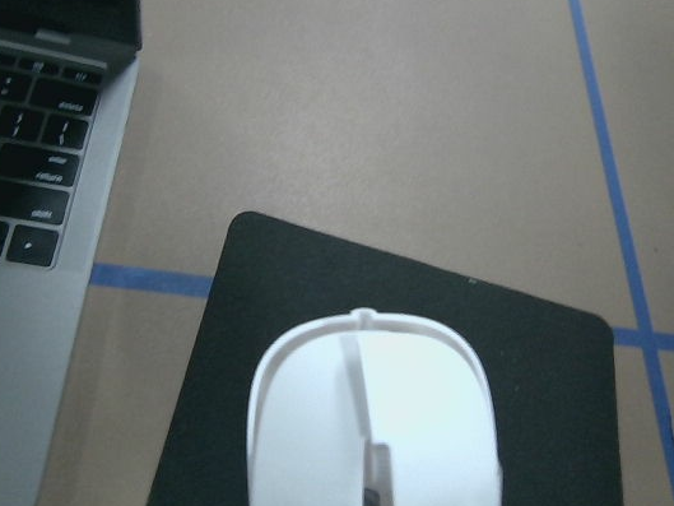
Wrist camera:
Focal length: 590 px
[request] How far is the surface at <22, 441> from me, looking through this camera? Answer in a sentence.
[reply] The surface at <22, 441> lies at roughly 0.212 m from the camera.
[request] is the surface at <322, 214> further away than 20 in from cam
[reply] No.
